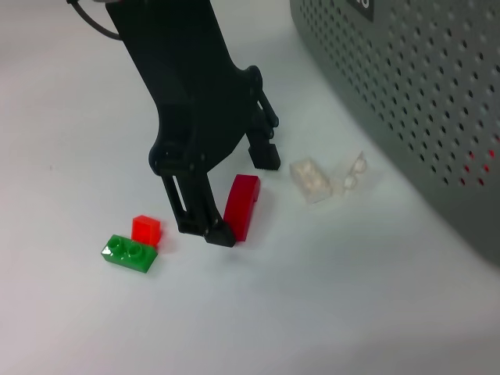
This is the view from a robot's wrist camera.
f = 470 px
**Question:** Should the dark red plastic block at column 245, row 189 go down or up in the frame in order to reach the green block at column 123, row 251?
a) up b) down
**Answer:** b)

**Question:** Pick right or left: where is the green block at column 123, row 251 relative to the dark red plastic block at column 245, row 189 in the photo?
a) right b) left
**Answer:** b)

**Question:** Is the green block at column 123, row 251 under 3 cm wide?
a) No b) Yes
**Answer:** b)

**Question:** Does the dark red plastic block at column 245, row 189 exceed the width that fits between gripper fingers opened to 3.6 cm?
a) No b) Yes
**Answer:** a)

